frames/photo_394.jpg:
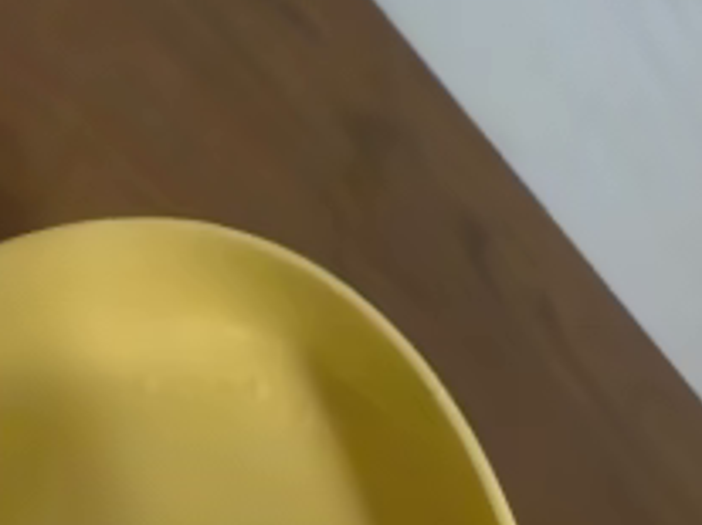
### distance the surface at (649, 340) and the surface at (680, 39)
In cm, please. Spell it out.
Twenty-five centimetres.

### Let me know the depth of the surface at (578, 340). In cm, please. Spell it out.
Sixty-nine centimetres.

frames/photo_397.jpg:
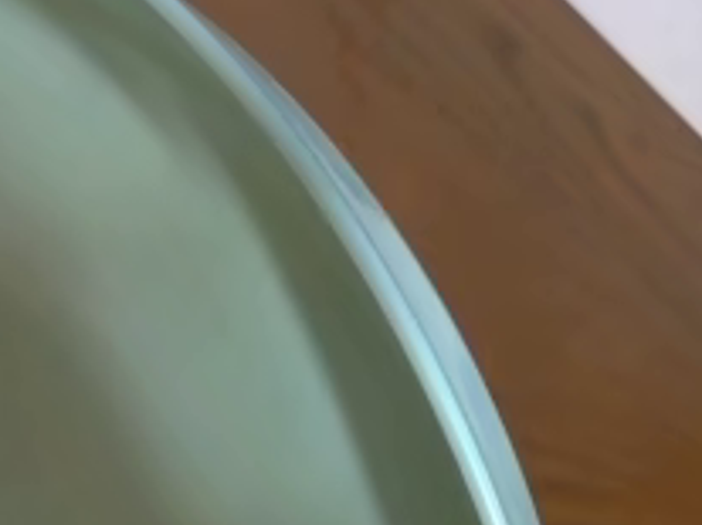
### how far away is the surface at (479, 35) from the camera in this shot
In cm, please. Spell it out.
Sixty centimetres.

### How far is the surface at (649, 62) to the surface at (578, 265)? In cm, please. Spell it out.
Twenty centimetres.

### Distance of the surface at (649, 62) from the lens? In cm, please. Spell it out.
Seventy centimetres.

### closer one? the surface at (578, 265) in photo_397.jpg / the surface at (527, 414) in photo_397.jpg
The surface at (527, 414) in photo_397.jpg.

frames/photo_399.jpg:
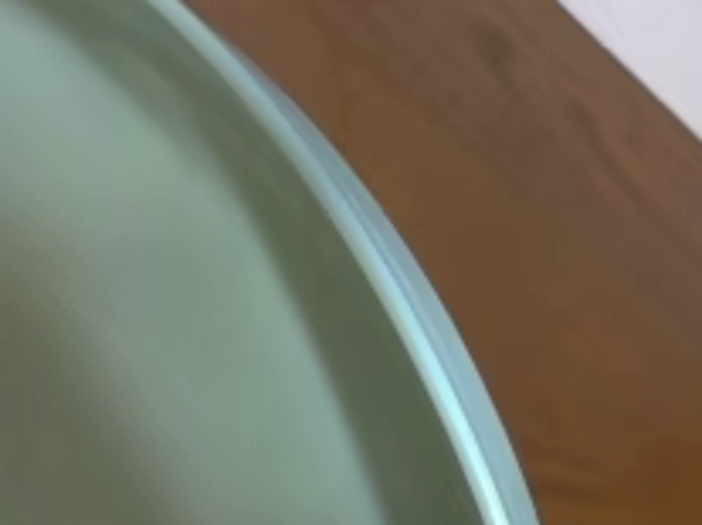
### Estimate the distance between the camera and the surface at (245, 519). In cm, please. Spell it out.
Eleven centimetres.

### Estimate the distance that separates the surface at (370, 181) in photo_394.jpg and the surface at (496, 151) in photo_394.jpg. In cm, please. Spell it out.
Fourteen centimetres.

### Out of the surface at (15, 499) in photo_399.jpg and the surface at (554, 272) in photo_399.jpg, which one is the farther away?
The surface at (554, 272) in photo_399.jpg.

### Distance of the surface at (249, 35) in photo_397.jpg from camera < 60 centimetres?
Yes.

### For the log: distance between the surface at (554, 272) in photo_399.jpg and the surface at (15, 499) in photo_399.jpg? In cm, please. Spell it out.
Forty-five centimetres.

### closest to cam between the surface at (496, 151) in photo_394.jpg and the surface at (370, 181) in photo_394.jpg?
The surface at (370, 181) in photo_394.jpg.

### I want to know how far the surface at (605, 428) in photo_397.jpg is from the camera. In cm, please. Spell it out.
Fifty-four centimetres.

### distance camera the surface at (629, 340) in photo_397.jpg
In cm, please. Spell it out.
Fifty-eight centimetres.

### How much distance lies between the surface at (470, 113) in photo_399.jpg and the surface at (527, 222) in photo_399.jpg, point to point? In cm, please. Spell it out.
Six centimetres.

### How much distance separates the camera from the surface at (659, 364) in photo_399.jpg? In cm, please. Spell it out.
Sixty centimetres.

